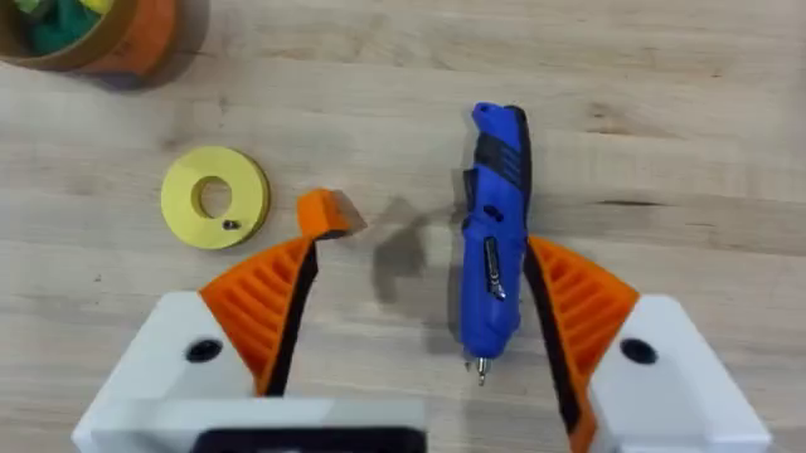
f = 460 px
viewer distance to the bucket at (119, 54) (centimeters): 34.9
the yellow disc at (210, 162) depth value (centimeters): 39.5
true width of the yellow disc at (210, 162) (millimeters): 93
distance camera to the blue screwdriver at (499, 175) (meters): 0.364
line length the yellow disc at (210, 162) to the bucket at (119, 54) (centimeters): 10.3
